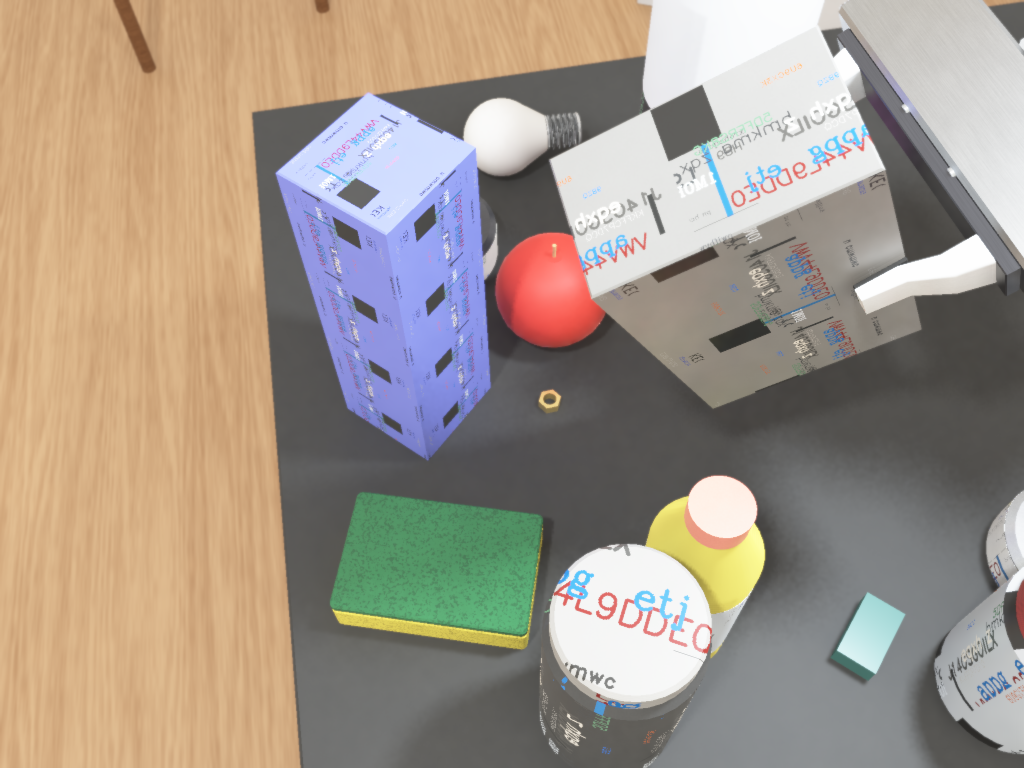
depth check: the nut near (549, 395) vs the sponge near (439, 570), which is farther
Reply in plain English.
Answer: The nut is farther.
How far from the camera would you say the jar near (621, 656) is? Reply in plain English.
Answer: It's about 38.6 cm away.
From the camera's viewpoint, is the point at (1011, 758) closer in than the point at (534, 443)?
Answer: yes
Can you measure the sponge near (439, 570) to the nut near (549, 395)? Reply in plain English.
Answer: approx 14.8 cm
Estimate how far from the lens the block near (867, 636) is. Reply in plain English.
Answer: 53.0 cm from the camera.
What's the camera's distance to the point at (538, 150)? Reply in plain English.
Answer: About 71.5 cm.
